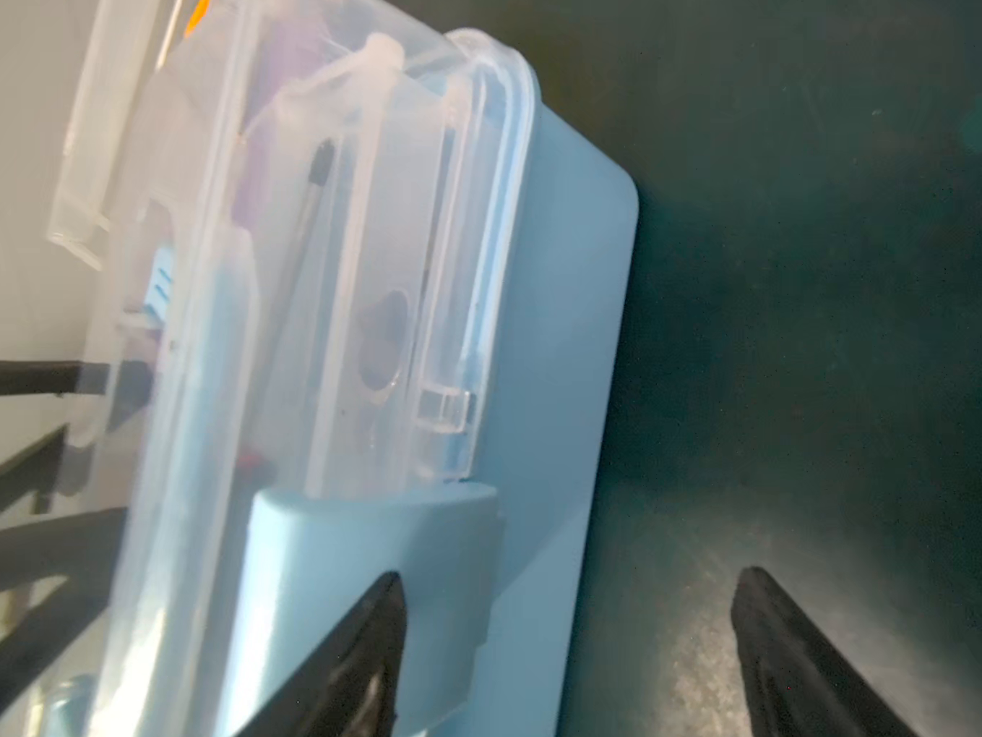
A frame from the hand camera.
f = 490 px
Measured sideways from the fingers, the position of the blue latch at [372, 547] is 3.6cm left.
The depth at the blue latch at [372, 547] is 9.6cm.
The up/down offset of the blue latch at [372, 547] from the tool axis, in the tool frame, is 0.9cm up.
